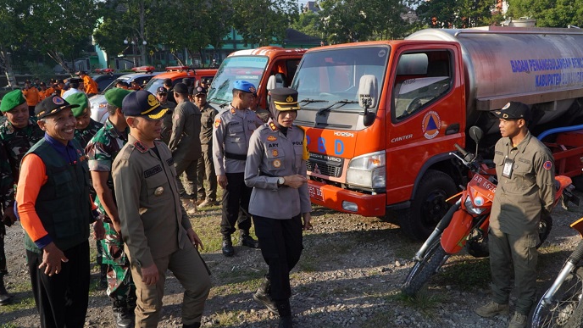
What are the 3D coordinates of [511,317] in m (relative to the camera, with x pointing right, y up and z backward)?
(1.78, -1.24, -3.54)

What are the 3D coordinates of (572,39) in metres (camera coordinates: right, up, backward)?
(4.42, 1.96, -6.88)

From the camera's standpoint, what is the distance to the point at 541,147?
3.25m

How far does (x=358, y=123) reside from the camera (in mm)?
4567

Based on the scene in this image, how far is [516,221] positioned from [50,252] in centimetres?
327

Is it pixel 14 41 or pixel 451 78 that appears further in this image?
pixel 14 41

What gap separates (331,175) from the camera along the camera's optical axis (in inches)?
191

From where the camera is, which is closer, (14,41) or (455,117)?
(455,117)

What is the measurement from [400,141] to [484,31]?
2.57m

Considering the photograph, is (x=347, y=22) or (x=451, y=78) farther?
(x=347, y=22)

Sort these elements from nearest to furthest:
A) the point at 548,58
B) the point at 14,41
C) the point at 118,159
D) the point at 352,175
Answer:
the point at 118,159, the point at 352,175, the point at 548,58, the point at 14,41

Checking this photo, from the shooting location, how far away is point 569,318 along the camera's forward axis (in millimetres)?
3199

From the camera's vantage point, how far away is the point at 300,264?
15.5ft

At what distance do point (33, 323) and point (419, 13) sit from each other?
133 ft

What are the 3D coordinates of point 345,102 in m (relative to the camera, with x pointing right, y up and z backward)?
(0.60, 0.69, -4.89)

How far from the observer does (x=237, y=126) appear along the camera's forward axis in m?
4.84

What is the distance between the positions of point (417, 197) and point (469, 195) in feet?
3.37

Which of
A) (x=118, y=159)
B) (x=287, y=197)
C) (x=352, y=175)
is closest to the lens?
(x=118, y=159)

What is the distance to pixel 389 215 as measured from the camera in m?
5.76

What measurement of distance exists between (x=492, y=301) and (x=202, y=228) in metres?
3.67

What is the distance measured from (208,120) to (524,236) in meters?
4.53

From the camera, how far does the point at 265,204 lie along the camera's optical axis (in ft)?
10.9

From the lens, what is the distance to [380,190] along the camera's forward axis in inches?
176
